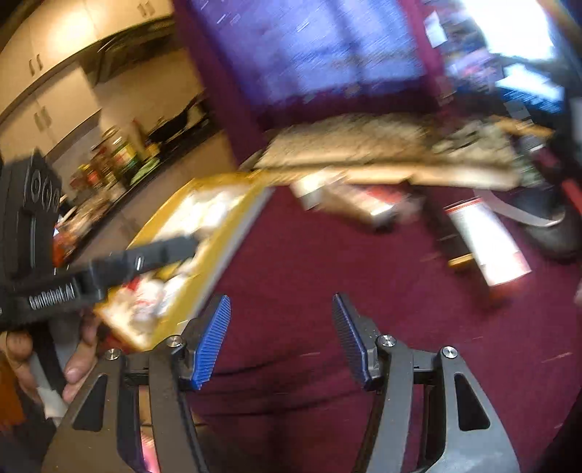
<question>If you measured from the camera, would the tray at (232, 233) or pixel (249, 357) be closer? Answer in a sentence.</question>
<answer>Comparing how far the tray at (232, 233) and pixel (249, 357) are from the camera, the nearer is pixel (249, 357).</answer>
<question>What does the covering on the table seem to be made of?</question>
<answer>It seems to be made of fabric.</answer>
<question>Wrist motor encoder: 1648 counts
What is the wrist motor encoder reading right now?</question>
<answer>The wrist motor encoder reads 1648 counts.</answer>
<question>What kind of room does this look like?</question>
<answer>It looks like a kitchen, with cupboards and a counter in the background.</answer>
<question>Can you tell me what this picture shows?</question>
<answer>Two black gripper fingers with blue edges reach over a table with a dark purple-red cover, with a yellow-edged bin and assorted items on it, while a hand holds a black device at the left and a kitchen counter is behind.</answer>
